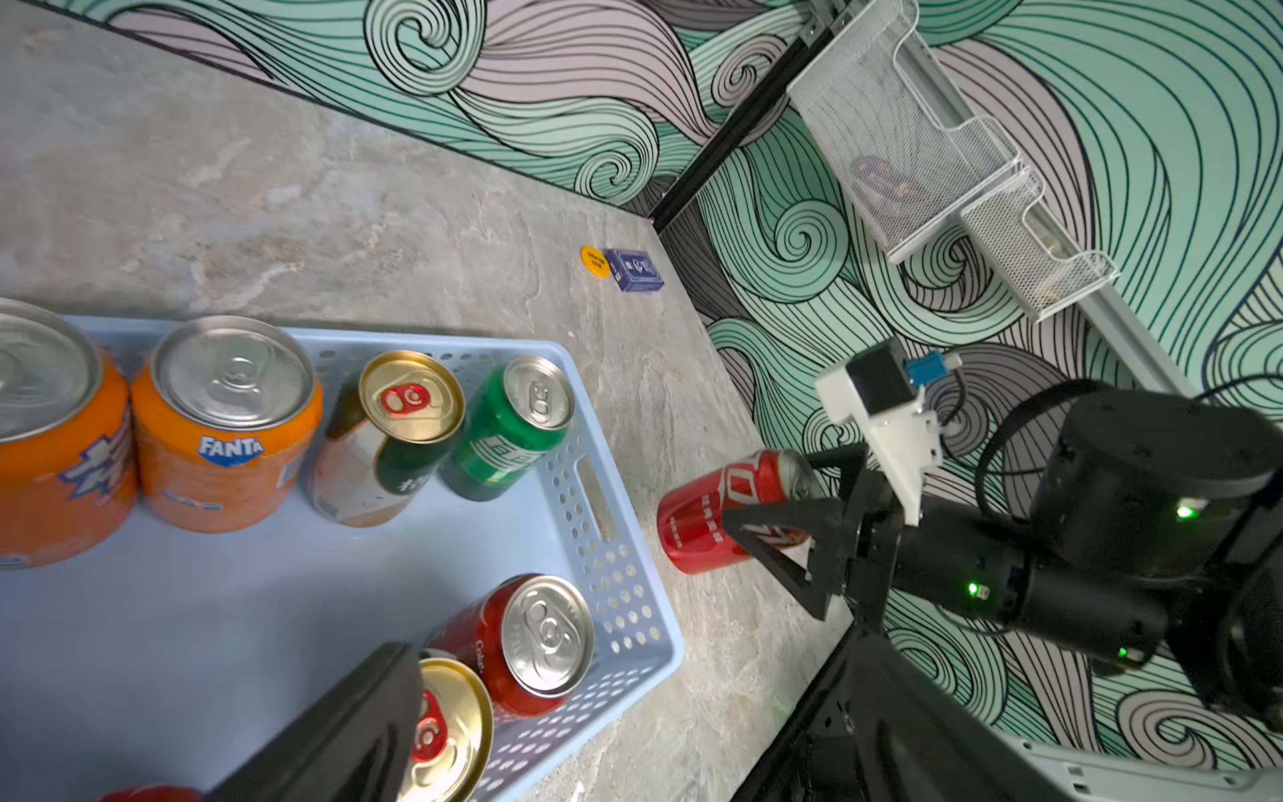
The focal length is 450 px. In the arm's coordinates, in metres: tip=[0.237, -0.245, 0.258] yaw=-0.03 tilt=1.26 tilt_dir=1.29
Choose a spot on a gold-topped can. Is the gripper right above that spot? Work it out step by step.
Gold-topped can: pixel (445, 728)
Where the gripper would land: (353, 758)
Offset right in the image: about 0.008 m
Offset up in the image: about 0.002 m
Image right, in the arm's axes = (cos(yaw), sin(yaw)) = (cos(-0.03), sin(-0.03)) = (1.000, -0.030)
Image up, in the arm's axes = (-sin(yaw), cos(yaw)) = (0.030, 1.000)
Move = offset right * image right + offset up * image up = 0.008 * (1.000, -0.030) + 0.002 * (0.030, 1.000) = (0.008, 0.002) m
Target = tip + move = (0.237, -0.245) + (0.008, 0.002) = (0.245, -0.243) m
Length of the move = sqrt(0.008^2 + 0.002^2) = 0.008 m
Lined up (within 0.02 m)? 0.008 < 0.02, so yes
